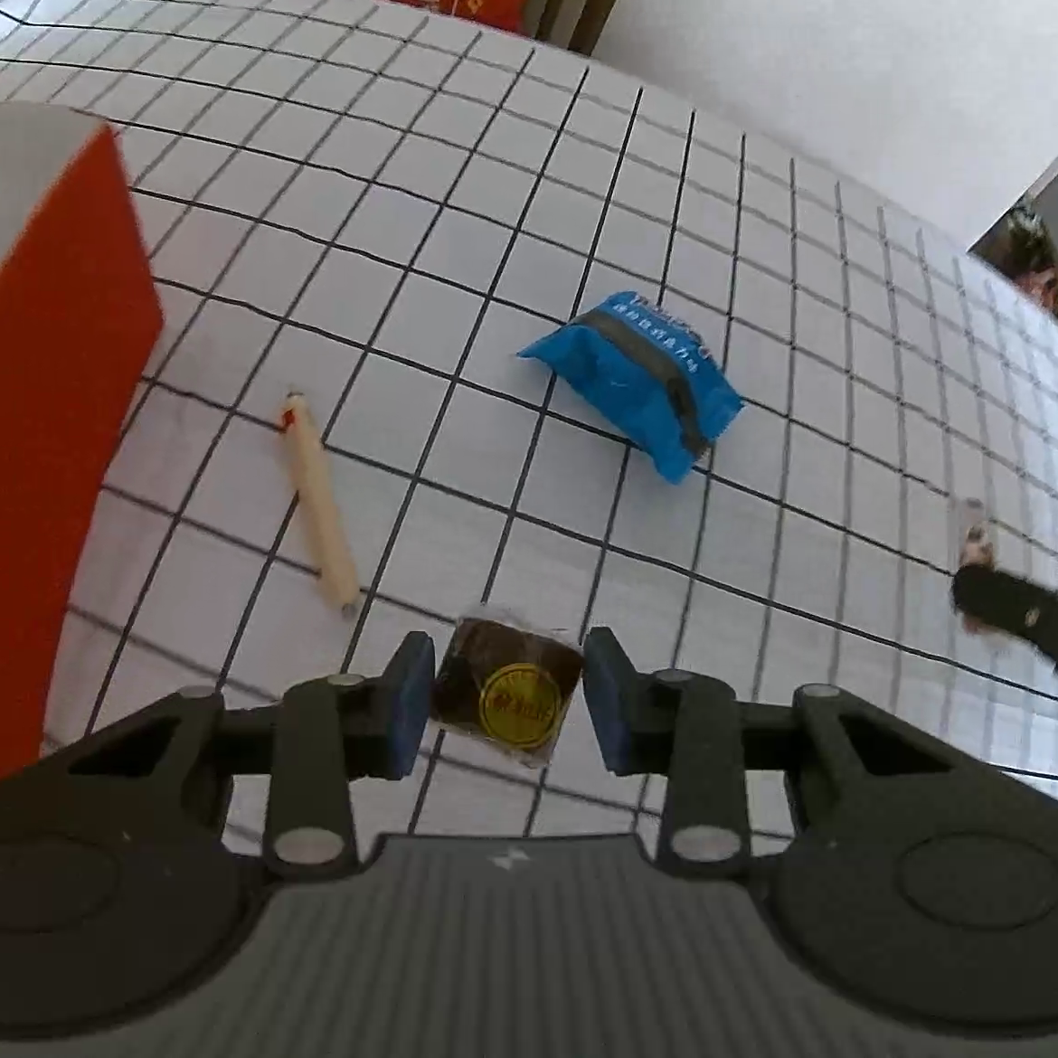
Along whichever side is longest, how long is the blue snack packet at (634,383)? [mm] It measures roughly 74 mm.
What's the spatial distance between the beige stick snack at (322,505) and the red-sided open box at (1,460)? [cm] 11.1 cm
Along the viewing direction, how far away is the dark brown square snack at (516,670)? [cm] Looks like 13.8 cm.
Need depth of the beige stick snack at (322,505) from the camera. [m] About 0.228 m from the camera.
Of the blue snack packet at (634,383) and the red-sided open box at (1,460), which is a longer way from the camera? I'd go with the blue snack packet.
